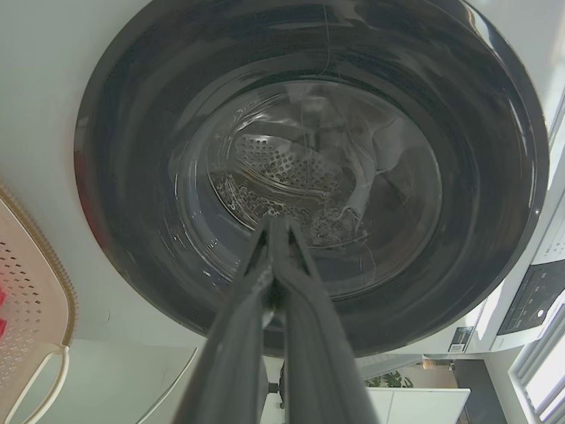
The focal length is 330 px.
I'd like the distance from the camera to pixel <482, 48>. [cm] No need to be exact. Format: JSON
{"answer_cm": 27}
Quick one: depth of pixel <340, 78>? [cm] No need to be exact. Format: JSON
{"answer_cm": 31}
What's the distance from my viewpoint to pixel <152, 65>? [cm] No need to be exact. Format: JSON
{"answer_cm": 29}
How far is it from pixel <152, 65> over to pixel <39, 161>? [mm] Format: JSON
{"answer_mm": 192}
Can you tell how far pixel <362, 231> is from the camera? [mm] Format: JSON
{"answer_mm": 431}
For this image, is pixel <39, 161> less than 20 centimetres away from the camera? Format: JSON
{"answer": false}
